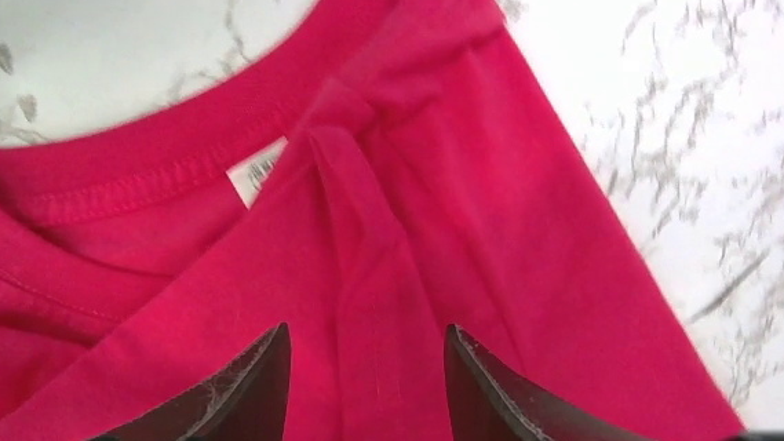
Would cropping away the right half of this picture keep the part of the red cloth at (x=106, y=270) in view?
yes
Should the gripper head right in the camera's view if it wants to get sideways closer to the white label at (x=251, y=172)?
no
